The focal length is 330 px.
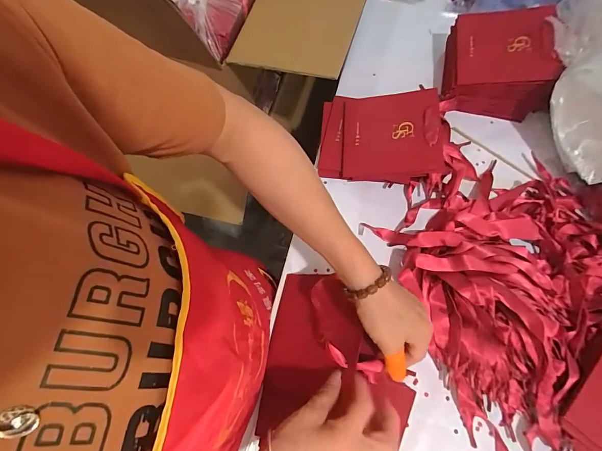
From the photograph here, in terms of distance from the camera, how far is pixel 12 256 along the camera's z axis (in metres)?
0.128

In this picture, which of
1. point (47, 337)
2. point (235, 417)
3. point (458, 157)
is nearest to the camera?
point (47, 337)

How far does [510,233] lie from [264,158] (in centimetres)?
36.7

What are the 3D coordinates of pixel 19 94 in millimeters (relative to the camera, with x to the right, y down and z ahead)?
(-125, -59, 148)

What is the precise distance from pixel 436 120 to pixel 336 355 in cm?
35.2

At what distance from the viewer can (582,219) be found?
0.469 meters

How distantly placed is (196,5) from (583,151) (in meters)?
0.618

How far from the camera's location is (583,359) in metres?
0.396

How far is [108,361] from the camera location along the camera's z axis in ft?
0.483

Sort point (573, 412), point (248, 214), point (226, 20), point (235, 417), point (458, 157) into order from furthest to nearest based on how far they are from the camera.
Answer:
point (248, 214)
point (226, 20)
point (458, 157)
point (573, 412)
point (235, 417)

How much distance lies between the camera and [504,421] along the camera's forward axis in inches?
15.66

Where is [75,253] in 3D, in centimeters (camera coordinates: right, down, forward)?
(-9.7, 1.2, 14.3)

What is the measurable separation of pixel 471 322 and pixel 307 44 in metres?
0.641

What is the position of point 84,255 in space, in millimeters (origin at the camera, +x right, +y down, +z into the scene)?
(-95, 13, 145)

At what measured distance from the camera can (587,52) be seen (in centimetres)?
45.7

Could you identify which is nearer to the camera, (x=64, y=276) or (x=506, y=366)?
(x=64, y=276)

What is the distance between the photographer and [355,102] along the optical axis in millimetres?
543

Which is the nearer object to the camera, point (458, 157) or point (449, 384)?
point (449, 384)

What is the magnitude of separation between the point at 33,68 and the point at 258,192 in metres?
0.193

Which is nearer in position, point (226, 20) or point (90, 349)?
point (90, 349)

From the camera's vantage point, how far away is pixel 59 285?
0.451 ft

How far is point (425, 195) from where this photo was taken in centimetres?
50.7

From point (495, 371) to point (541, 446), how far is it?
0.348 feet
